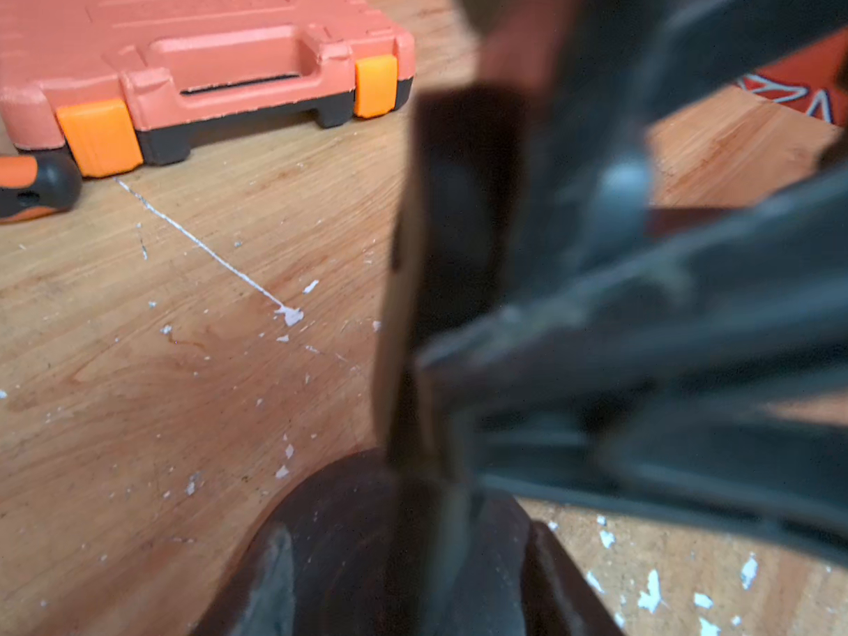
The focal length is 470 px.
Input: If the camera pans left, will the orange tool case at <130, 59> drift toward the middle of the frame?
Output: yes
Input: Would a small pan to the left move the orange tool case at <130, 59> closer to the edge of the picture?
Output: no
